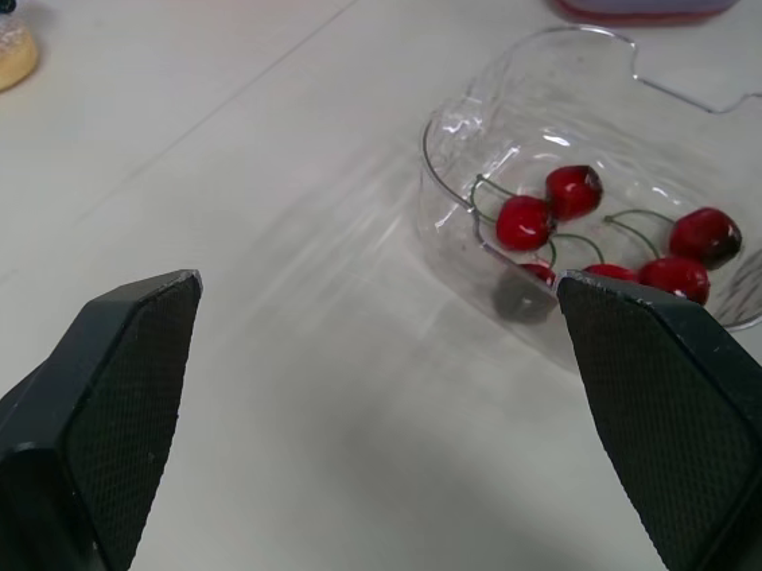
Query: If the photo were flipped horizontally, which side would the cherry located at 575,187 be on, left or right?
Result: left
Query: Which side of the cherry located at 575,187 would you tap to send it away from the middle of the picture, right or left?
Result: left
